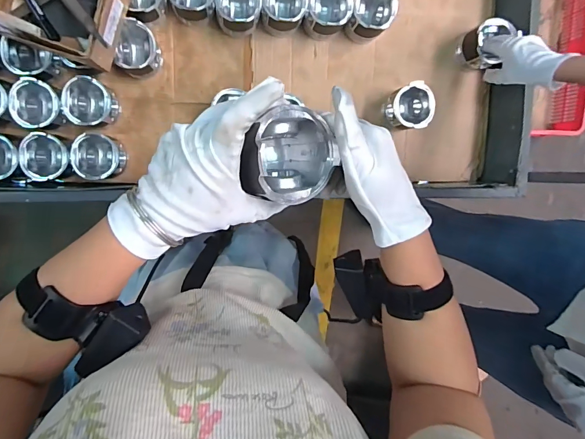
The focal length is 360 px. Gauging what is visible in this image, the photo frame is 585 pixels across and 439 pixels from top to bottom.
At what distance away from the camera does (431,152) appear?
815 millimetres

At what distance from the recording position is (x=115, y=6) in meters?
0.548

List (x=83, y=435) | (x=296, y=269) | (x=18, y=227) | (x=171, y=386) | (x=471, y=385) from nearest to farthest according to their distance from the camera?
1. (x=83, y=435)
2. (x=171, y=386)
3. (x=471, y=385)
4. (x=296, y=269)
5. (x=18, y=227)

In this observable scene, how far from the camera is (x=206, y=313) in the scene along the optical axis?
1.256ft

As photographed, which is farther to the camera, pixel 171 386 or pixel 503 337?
pixel 503 337

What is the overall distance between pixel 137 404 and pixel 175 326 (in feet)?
0.333

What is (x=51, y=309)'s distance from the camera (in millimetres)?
281

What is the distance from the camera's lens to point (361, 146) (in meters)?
0.278

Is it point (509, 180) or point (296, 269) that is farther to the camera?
point (509, 180)

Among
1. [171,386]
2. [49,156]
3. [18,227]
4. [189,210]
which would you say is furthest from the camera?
[18,227]

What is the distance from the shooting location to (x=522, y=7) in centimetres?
71.2

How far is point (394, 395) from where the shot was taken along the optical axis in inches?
15.33

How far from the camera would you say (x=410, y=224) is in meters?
0.312

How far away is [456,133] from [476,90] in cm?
10.4

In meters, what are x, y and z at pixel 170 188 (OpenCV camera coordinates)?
(-0.095, -0.024, 0.278)

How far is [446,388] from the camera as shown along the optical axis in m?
0.358

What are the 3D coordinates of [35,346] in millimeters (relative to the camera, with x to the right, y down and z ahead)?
(-217, 107, 302)

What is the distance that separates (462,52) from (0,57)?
88.6cm

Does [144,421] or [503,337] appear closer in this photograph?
[144,421]

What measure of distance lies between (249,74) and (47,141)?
1.321 feet

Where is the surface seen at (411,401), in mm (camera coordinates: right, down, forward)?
(113, 173, 363)

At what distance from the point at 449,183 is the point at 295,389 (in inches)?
27.44

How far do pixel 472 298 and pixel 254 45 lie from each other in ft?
2.357
